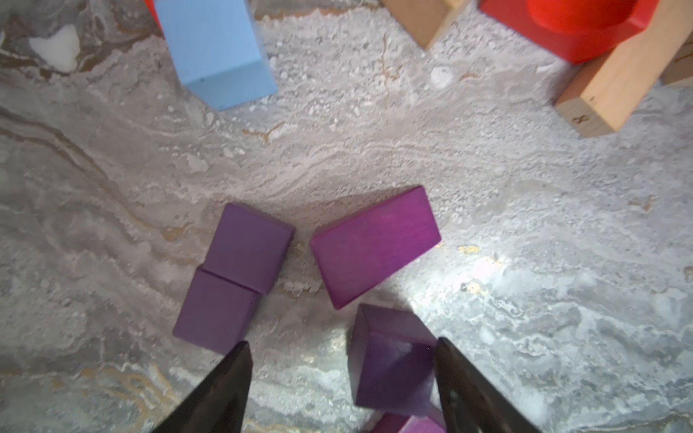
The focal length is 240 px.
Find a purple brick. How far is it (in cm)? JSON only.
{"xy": [369, 244], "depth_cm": 10.5}
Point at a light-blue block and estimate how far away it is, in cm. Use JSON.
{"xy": [210, 29], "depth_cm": 8.5}
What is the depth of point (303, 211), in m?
0.121
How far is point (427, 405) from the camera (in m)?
0.100
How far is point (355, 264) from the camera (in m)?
0.102
